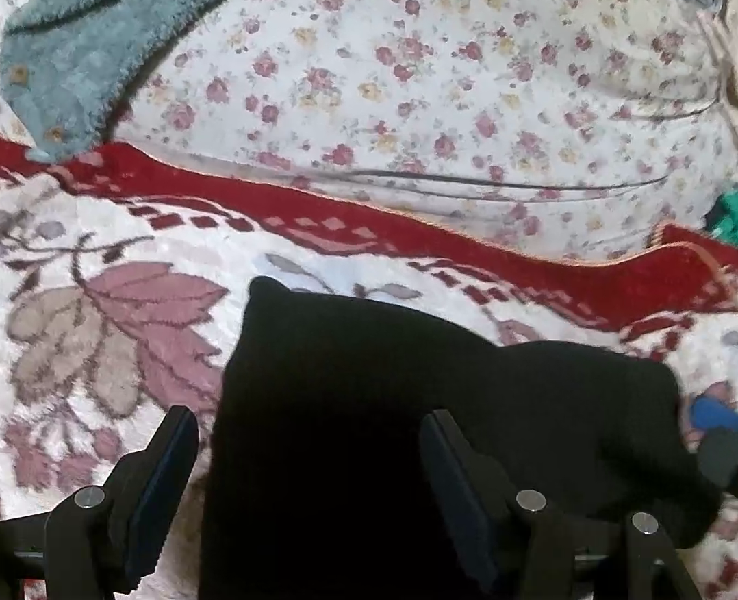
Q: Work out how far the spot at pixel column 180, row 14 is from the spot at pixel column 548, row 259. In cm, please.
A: I get 54.2 cm.
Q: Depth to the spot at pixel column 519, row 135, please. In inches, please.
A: That's 18.6 in.
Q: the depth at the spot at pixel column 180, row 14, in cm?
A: About 36.4 cm from the camera.
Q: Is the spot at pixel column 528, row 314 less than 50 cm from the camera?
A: yes
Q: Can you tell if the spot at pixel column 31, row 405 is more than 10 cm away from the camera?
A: yes
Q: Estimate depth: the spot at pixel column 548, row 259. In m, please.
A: Close to 0.520 m.
